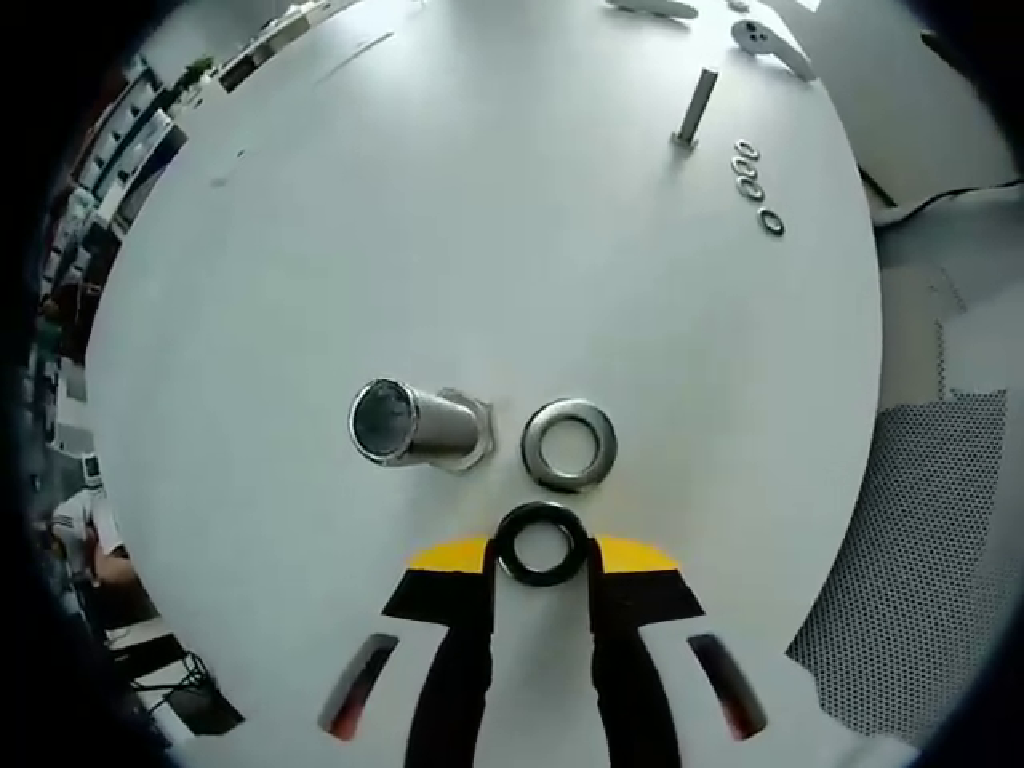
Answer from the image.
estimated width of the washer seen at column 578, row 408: 37mm
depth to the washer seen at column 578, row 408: 131mm
